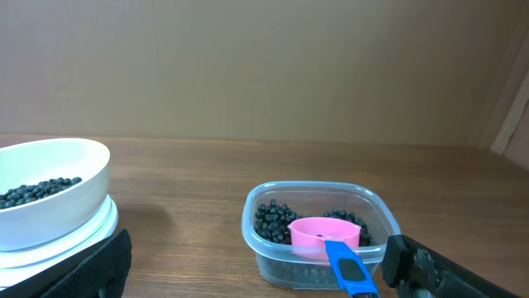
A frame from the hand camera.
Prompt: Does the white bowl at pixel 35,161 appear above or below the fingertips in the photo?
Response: above

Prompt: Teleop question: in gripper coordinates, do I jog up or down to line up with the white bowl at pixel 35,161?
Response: down

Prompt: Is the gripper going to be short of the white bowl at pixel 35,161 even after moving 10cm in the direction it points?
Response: yes

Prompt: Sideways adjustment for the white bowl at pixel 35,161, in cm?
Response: 30.7cm left

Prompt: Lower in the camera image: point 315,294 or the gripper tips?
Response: point 315,294

